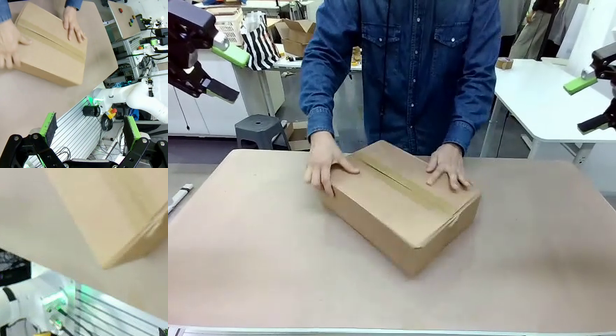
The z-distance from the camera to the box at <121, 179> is 0.434 meters.
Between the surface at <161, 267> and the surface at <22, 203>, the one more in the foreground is the surface at <161, 267>.
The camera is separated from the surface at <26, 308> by 0.912 meters.
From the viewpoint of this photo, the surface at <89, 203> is 0.492 meters away.
